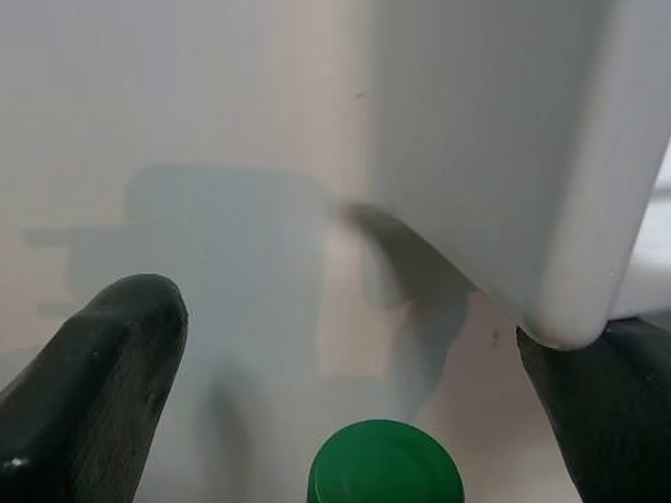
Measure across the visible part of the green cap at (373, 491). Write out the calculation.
True size ≈ 2.7 cm
Endpoints: (309, 491), (462, 491)
Size in the image = 462 − 309 = 153 px
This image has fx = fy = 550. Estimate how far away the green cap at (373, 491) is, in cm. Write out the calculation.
Depth = focal length × true size ÷ size in the image = 550 × 2.7 ÷ 153 = 9.7 cm
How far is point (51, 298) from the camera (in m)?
0.140
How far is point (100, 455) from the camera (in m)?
0.066
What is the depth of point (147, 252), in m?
0.140
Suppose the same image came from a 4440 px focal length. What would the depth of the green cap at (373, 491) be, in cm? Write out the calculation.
Depth = focal length × true size ÷ size in the image = 4440 × 2.7 ÷ 153 = 78.4 cm
